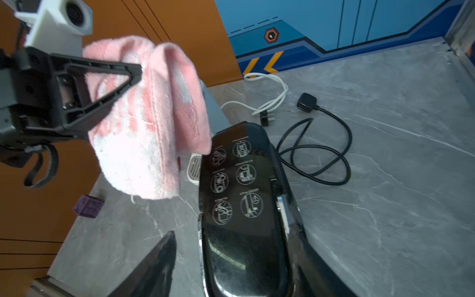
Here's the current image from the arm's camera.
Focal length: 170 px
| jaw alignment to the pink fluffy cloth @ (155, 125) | 6.5 cm to the left, then 4.0 cm up |
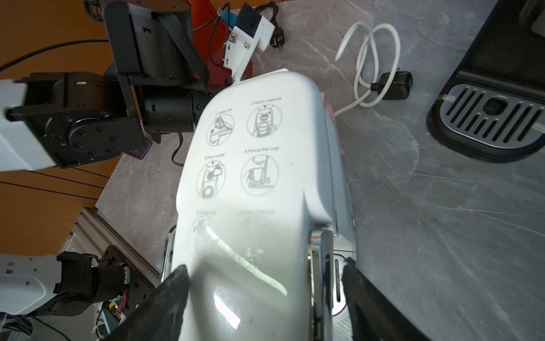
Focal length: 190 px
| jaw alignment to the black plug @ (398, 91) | 21.3 cm to the right, then 5.1 cm up |
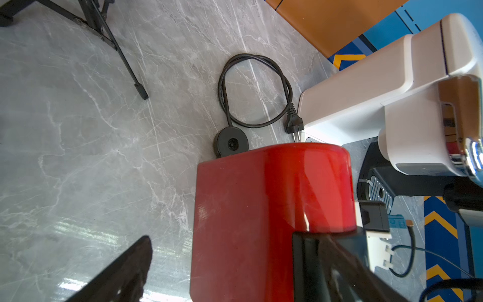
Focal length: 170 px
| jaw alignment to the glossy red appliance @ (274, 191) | 2.8 cm to the right, then 0.4 cm up |
